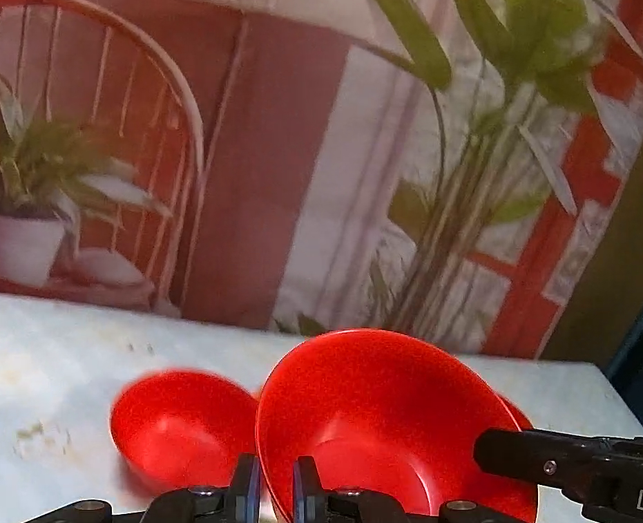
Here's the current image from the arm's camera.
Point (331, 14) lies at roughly 47.9 cm from the camera.
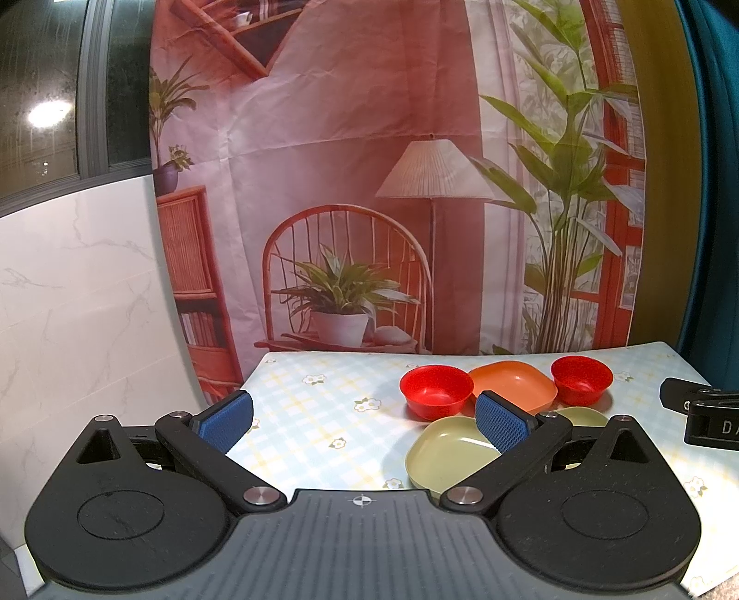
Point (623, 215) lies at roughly 58.5 cm from the camera.
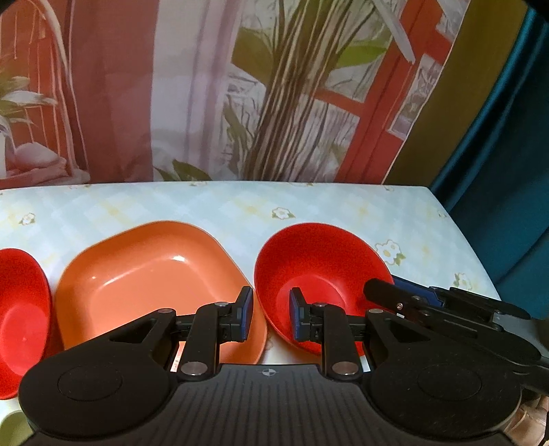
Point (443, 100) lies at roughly 35.0 cm from the camera.
